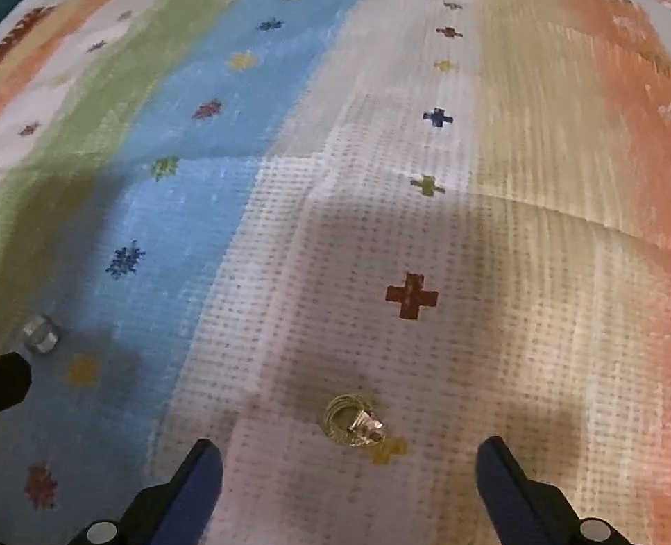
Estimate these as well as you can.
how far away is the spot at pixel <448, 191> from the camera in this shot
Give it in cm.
19
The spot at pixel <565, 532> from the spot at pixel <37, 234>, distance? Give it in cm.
28
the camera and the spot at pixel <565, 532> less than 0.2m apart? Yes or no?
yes
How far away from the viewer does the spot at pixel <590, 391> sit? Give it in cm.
14
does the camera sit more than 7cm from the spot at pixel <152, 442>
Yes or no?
yes
